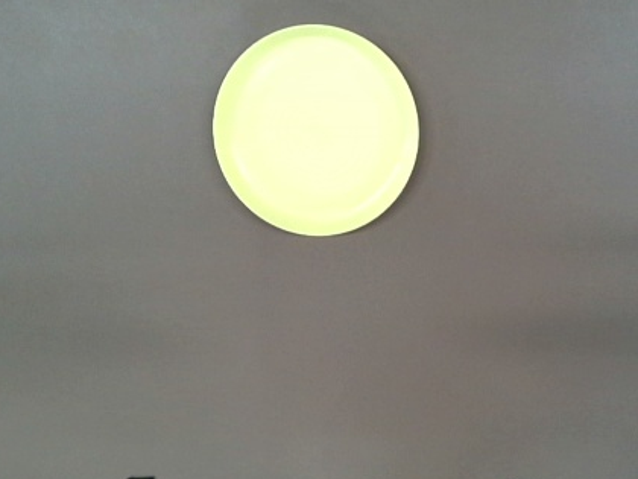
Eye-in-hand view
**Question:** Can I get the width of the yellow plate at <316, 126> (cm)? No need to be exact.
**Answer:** 18 centimeters

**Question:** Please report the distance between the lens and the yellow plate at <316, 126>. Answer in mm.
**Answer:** 540 millimeters

